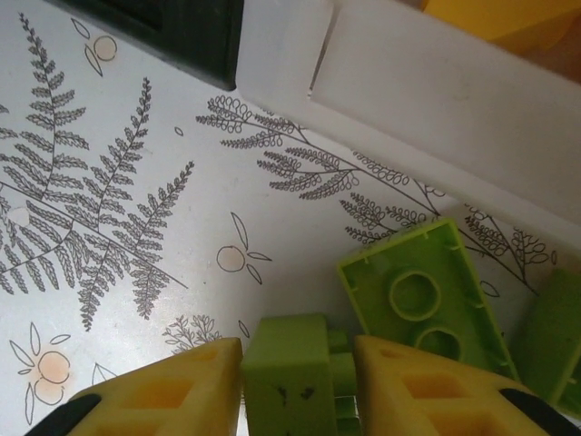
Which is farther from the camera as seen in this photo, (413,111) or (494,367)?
(494,367)

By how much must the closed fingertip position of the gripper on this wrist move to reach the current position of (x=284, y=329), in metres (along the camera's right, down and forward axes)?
(-0.003, -0.006, 0.000)

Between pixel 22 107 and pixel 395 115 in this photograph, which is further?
pixel 22 107

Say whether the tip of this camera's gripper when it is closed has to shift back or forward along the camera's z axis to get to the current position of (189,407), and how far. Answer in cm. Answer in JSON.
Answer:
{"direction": "back", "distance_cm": 3.4}

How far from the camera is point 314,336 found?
86 mm

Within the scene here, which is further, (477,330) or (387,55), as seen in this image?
(477,330)

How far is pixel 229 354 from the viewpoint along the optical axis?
3.17 inches

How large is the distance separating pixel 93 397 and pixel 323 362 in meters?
0.043

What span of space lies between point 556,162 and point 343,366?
58 mm

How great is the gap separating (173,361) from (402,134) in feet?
0.220

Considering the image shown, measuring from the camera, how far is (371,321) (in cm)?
9.4

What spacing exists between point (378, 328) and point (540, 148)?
2.24 inches

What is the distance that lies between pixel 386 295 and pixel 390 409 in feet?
0.117

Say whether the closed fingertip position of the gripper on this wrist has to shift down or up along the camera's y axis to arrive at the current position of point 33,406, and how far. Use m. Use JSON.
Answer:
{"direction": "down", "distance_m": 0.024}

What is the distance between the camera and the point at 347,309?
10.4cm

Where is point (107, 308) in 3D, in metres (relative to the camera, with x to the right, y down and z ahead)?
(-0.057, 0.028, 0.109)

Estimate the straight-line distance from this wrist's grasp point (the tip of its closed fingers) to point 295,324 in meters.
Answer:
0.007

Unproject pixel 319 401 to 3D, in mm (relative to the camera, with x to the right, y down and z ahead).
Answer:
(5, 38, 72)

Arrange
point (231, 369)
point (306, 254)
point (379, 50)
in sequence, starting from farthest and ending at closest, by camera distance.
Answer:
point (306, 254)
point (231, 369)
point (379, 50)

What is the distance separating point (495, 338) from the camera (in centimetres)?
9.0

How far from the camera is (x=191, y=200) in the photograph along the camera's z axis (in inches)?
4.16

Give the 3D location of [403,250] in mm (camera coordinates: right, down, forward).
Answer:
(29, 9, 93)

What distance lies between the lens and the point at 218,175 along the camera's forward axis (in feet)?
0.344

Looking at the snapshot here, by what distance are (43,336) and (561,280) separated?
6.01 inches

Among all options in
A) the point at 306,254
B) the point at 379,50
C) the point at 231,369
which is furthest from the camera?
the point at 306,254

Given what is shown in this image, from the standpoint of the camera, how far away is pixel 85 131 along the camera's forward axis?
0.107 metres

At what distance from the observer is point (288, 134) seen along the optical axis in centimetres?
10.3
